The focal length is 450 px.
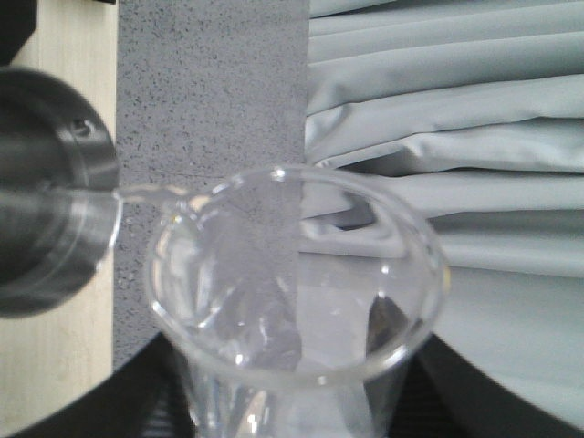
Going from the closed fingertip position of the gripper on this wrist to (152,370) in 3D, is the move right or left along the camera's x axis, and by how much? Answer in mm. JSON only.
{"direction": "left", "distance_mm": 26}

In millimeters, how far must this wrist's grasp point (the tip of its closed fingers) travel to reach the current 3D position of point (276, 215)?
31

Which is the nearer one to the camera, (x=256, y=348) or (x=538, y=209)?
(x=256, y=348)

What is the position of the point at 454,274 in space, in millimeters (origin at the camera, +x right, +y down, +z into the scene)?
(187, 76, 527)

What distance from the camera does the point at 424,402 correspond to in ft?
0.257

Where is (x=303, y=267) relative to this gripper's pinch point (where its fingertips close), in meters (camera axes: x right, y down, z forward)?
(0.001, -0.016, 0.002)

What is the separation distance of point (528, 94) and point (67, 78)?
0.410 metres

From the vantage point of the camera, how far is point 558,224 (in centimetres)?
45.5

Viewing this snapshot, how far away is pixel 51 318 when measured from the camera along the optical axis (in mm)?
222

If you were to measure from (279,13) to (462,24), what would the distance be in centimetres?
19.2

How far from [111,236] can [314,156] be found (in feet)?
1.499

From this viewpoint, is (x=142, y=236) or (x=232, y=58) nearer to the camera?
(x=142, y=236)

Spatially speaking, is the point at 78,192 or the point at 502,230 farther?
the point at 502,230

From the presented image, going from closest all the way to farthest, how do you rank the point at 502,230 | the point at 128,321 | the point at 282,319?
the point at 282,319 < the point at 128,321 < the point at 502,230

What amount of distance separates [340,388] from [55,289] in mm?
66

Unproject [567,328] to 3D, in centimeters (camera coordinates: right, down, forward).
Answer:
(28.7, 12.5, 47.6)

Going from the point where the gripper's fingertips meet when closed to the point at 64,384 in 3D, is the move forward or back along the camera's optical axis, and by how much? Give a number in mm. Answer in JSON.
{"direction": "forward", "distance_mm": 113}

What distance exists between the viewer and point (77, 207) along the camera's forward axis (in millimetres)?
103

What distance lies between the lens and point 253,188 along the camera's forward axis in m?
0.119

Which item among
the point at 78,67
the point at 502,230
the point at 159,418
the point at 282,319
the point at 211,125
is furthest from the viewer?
the point at 502,230

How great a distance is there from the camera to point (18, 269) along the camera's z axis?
94 millimetres

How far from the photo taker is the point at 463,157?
1.521 ft

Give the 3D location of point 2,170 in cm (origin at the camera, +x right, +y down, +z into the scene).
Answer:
(-6.2, -0.8, 9.5)

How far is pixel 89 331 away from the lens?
244 millimetres

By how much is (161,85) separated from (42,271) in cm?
24.1

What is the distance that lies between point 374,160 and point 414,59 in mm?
116

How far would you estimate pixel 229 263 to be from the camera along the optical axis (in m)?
0.098
